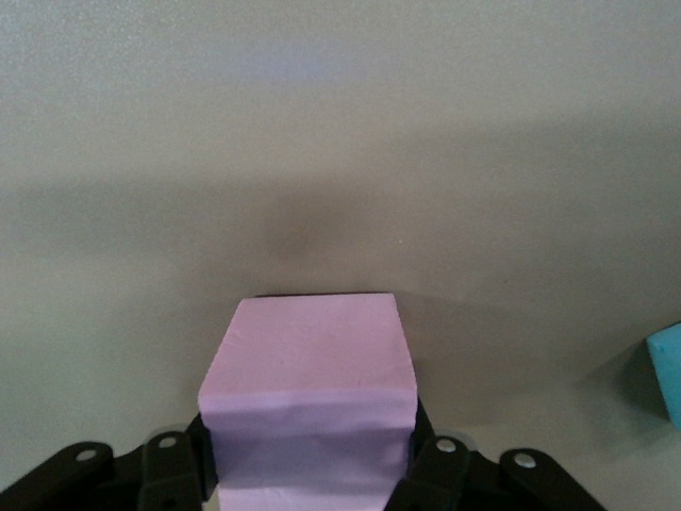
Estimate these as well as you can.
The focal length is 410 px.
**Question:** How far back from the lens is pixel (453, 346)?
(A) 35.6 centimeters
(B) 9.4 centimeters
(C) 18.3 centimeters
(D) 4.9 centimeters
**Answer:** C

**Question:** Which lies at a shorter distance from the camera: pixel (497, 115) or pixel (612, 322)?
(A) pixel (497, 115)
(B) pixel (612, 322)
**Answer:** A

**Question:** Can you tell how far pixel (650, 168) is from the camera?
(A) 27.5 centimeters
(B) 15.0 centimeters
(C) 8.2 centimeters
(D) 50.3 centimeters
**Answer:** B

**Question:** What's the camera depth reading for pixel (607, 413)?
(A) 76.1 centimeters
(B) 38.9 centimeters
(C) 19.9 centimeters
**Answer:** C

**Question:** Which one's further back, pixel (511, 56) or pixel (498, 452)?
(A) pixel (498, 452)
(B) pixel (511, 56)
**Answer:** A

